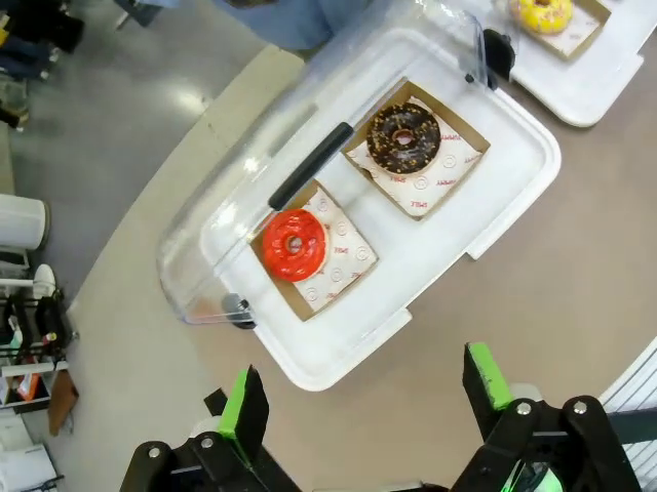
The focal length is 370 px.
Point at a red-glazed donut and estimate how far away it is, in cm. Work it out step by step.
Position in the image: (295, 236)
Edge pixels: (295, 209), (295, 281)
Span in pixels = 281 - 209 = 72 px
Actual span ~ 8.8 cm
Depth = focal length * actual span / span in pixels = 370 * 8.8 / 72 = 45.2 cm
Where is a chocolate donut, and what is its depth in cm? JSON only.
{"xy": [402, 132], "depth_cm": 43.6}
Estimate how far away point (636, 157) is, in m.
0.392
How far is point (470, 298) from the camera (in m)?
0.430
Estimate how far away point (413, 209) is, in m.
0.448
